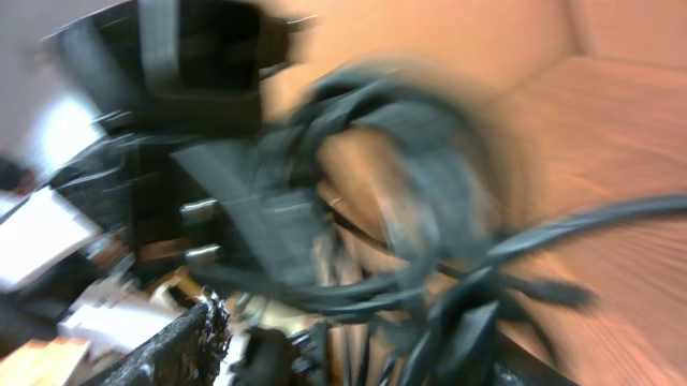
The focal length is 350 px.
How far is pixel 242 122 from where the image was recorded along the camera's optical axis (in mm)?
153

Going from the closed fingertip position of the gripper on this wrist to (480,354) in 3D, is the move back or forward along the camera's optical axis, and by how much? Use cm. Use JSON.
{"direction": "back", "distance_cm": 2.2}

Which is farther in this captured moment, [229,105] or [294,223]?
[229,105]

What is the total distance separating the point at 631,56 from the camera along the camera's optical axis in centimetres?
70.3

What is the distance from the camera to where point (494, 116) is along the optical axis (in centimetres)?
85.6

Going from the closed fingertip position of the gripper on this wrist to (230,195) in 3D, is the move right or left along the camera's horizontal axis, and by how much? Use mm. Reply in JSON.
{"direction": "left", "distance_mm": 42}

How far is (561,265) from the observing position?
458 mm

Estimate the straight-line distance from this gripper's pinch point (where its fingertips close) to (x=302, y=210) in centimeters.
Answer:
4.2

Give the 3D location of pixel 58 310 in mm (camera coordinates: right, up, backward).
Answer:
(-300, -127, -368)

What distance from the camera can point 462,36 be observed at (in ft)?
2.730

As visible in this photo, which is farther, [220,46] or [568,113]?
[568,113]

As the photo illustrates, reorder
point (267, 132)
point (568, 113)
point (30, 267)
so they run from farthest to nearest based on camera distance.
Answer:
point (568, 113)
point (30, 267)
point (267, 132)

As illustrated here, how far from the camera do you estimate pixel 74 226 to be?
0.285 metres

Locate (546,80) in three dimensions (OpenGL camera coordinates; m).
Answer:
(0.500, 0.268, -0.840)

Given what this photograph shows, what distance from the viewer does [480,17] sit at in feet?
2.672

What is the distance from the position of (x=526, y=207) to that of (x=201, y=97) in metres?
0.565

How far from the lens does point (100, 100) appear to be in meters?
0.206

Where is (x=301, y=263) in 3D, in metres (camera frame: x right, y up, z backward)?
(-0.013, -0.023, -0.111)

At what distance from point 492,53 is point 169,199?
0.899 meters

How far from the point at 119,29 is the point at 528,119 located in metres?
0.784

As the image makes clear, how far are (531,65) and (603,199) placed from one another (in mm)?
502

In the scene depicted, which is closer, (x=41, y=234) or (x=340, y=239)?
(x=340, y=239)

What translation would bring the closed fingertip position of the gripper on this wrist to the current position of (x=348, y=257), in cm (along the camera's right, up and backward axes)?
(0.3, 1.3, -2.1)

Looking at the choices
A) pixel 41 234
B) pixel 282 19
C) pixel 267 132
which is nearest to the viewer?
pixel 282 19

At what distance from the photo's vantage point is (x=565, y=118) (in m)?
0.689

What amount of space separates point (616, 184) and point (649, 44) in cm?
34.8

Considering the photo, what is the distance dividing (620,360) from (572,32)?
0.786 meters
